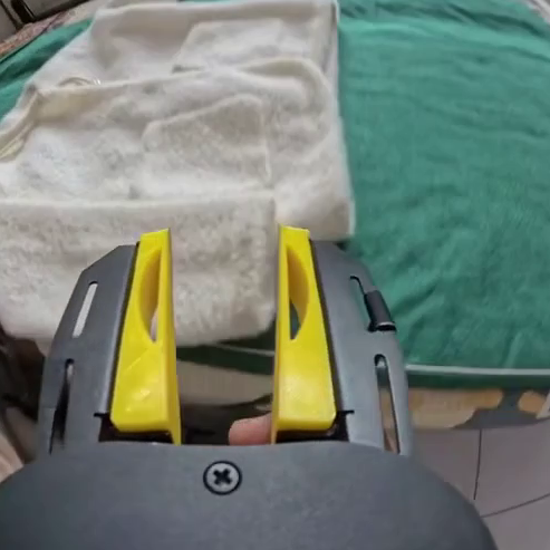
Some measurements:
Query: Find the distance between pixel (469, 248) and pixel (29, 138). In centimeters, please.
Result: 59.4cm
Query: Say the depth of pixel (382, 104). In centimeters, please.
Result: 32.0cm
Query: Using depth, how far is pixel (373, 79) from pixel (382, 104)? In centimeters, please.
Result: 4.7cm
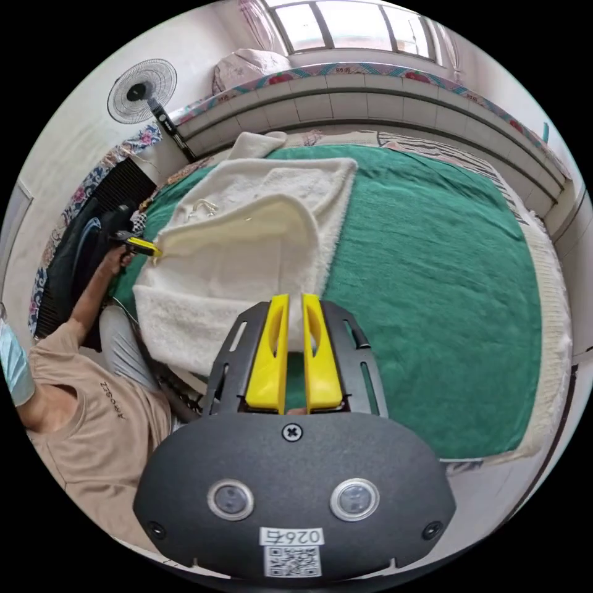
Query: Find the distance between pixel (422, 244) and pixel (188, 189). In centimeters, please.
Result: 87.8cm
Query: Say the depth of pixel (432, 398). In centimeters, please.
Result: 17.5cm
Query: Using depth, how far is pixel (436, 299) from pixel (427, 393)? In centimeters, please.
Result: 13.7cm
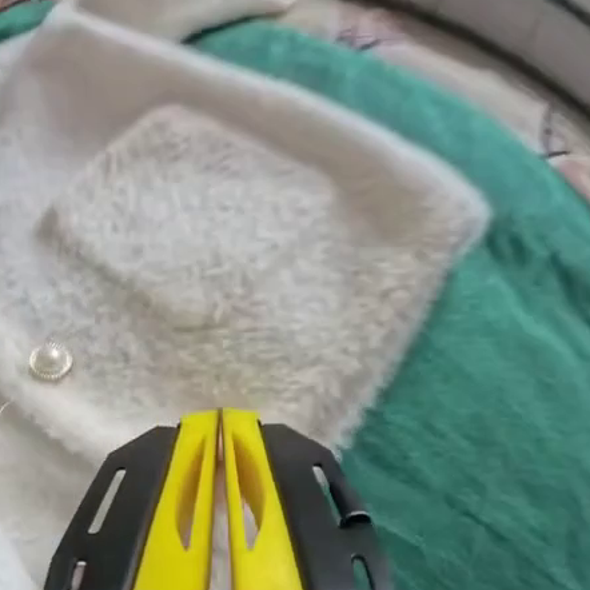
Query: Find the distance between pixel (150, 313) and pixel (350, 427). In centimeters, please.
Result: 12.1cm
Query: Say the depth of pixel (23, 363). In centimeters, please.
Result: 16.9cm
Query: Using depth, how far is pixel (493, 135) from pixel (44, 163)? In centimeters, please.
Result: 37.9cm
